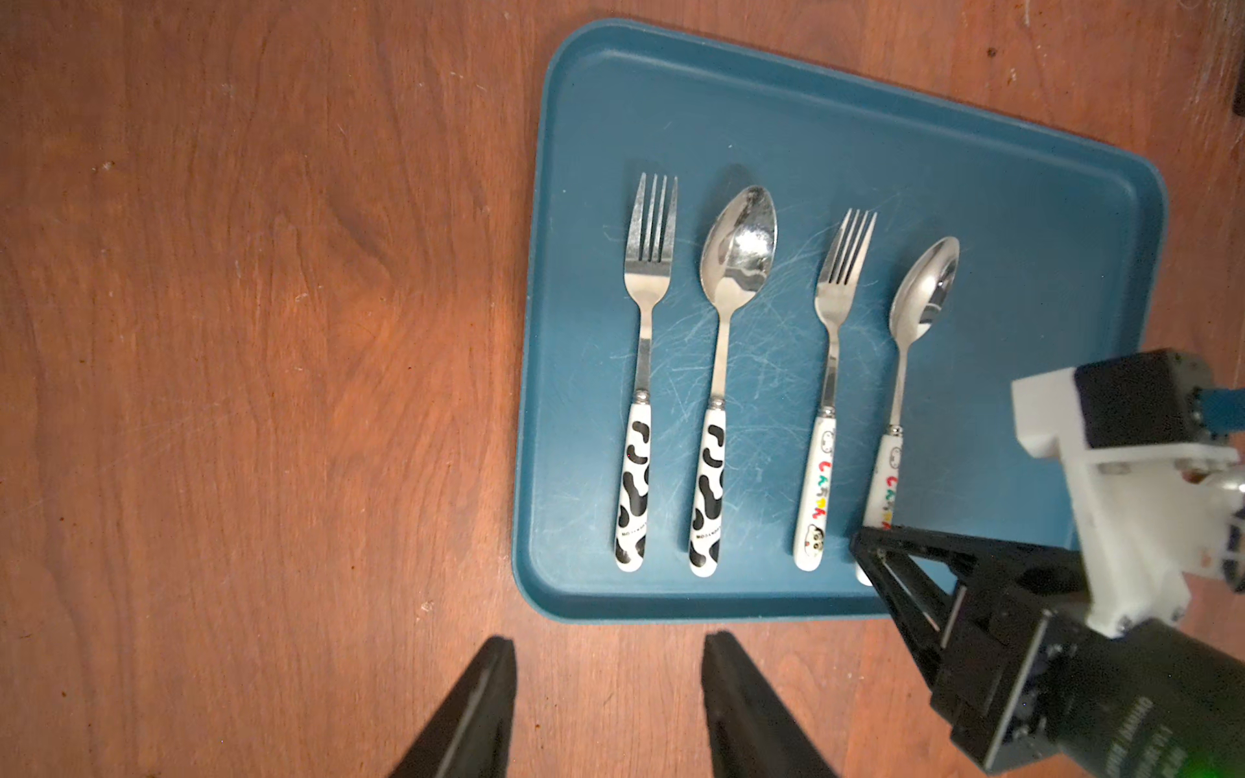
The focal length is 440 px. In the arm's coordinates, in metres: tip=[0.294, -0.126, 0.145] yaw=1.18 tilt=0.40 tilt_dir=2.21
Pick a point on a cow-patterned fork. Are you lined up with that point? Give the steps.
Cow-patterned fork: pixel (650, 236)
Going straight down, the gripper lands at: (562, 465)
Gap right in the picture ~ 0.043 m
Gap up in the picture ~ 0.105 m
Picture right, in the arm's axes = (cos(yaw), sin(yaw)) = (cos(1.18), sin(1.18)) = (0.381, 0.925)
Picture up, in the arm's axes = (-sin(yaw), cos(yaw)) = (-0.925, 0.381)
Move = gap right * picture right + gap up * picture up = 0.043 * (0.381, 0.925) + 0.105 * (-0.925, 0.381) = (-0.081, 0.080) m
New position = tip + move = (0.294, -0.126) + (-0.081, 0.080) = (0.213, -0.046) m
Length of the move = sqrt((-0.081)**2 + 0.080**2) = 0.114 m
Lined up (within 0.02 m)? 0.114 >= 0.02, so no
